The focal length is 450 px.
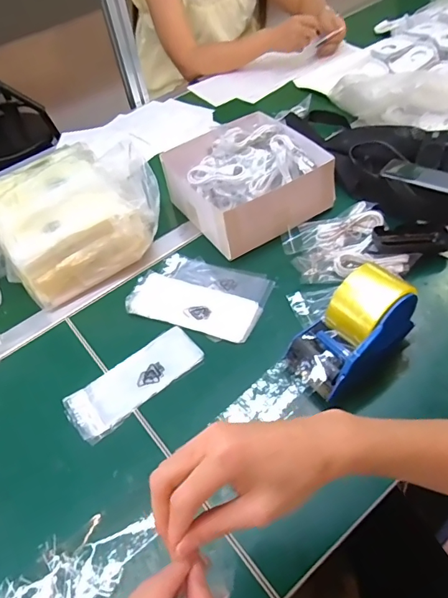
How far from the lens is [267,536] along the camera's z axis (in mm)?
425

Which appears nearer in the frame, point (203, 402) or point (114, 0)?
point (203, 402)

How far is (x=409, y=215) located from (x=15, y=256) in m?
0.58

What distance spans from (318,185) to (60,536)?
1.872ft

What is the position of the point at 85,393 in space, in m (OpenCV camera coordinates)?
(-0.172, 0.118, 0.553)

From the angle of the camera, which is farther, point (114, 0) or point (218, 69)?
point (218, 69)

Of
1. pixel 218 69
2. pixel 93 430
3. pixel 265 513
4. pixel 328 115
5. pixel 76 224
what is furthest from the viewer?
pixel 218 69

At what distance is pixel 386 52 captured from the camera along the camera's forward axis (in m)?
0.93

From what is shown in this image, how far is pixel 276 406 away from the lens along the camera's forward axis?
0.49 meters

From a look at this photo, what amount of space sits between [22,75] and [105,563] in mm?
1896

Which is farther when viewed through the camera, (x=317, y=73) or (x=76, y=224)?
(x=317, y=73)

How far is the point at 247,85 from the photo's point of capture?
111.0 cm

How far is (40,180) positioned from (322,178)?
1.402 feet

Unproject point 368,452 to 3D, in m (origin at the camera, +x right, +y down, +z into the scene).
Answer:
(0.106, 0.112, 0.327)

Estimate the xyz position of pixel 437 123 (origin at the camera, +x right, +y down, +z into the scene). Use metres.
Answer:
(0.377, -0.310, 0.788)

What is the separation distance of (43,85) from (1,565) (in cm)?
186.8

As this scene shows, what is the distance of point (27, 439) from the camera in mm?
529

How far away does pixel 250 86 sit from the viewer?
1.11 meters

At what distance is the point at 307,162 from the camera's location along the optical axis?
0.72 metres

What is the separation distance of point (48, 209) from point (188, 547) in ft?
1.65

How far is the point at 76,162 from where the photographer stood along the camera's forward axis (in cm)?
67.9

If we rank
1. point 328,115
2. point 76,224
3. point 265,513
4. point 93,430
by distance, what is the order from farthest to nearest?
point 328,115 > point 76,224 > point 93,430 > point 265,513

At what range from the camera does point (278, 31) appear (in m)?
1.05
